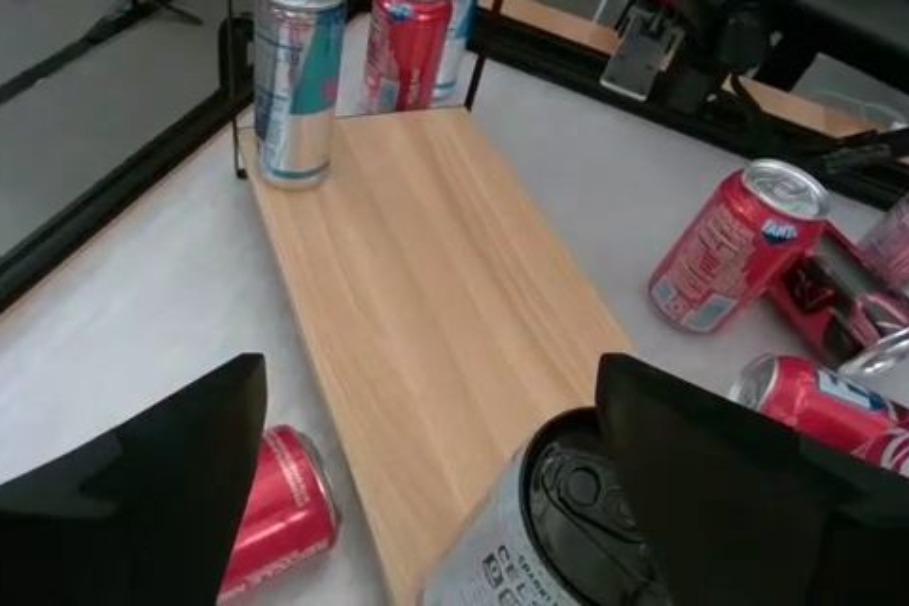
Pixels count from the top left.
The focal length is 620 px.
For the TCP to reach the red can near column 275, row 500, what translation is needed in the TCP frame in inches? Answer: The arm brings its fingertips to the red can near column 275, row 500 by translating the gripper 2.1 in left, 5.3 in down and 4.9 in forward.
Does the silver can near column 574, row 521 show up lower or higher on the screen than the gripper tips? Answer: The silver can near column 574, row 521 is lower in the shot.
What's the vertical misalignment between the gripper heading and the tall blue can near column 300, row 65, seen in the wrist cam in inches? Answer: Viewed through the wrist-mounted camera, the tall blue can near column 300, row 65 is displaced vertically from the gripper's boresight by 1.8 in up.
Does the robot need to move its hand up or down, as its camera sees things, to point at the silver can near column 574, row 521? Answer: In my own camera frame, to point at the silver can near column 574, row 521 I have to go down.
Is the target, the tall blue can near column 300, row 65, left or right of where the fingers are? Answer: Relative to the end effector, the tall blue can near column 300, row 65 falls on the left.
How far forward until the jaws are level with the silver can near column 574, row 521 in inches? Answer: The along-axis distance from the fingertips to the silver can near column 574, row 521 works out to 0.8 in.
